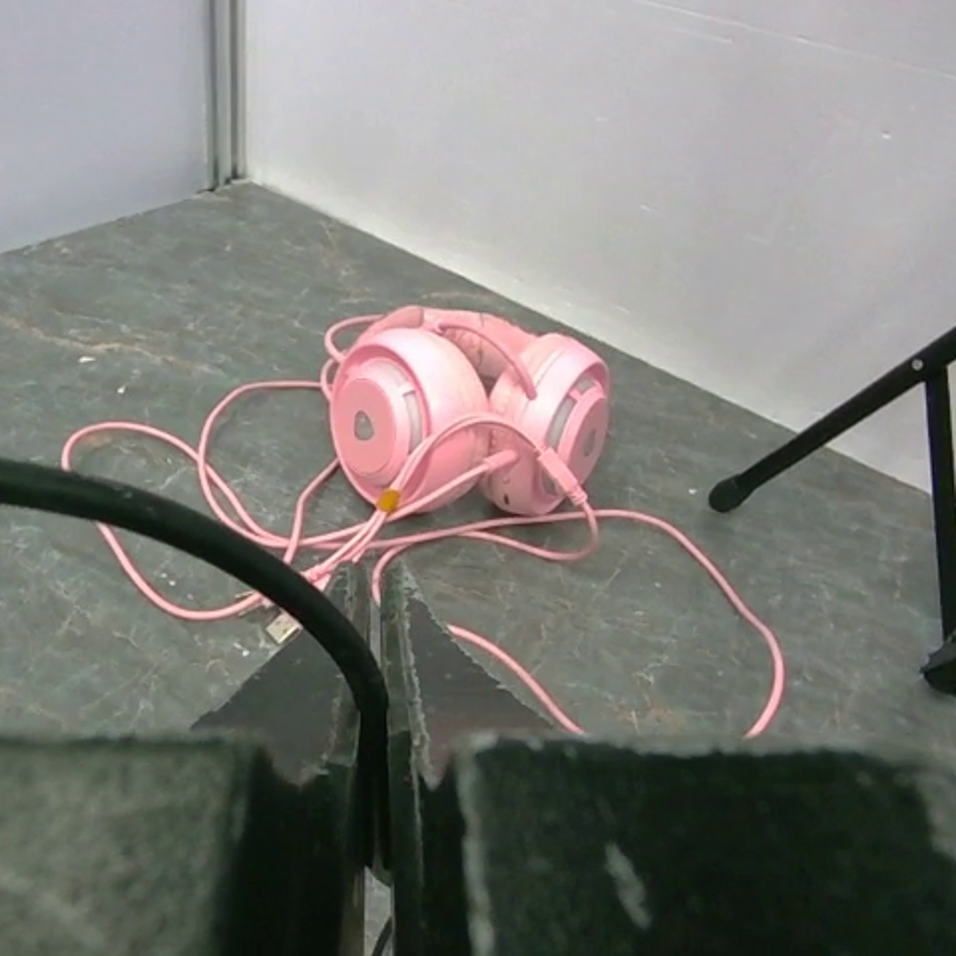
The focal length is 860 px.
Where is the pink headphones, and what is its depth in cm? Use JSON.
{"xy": [516, 437], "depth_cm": 44.3}
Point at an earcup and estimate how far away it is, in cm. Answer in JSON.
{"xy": [405, 383], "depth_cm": 45.4}
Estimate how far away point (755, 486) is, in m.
0.51
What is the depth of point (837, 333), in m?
0.60
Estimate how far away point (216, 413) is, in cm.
54.8
